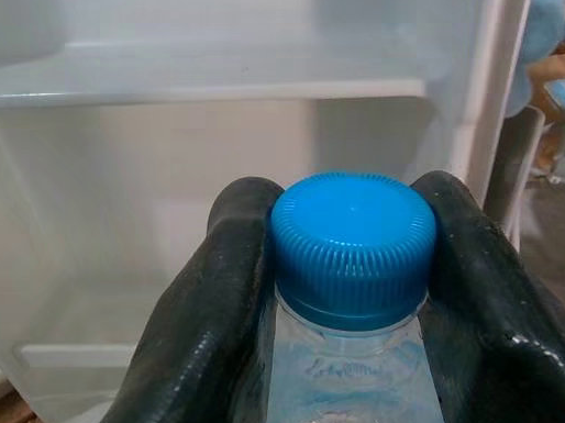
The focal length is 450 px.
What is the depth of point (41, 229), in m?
0.393
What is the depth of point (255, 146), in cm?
33.7
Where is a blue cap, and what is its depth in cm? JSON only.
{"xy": [353, 235], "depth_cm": 7.3}
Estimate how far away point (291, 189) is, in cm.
8.6
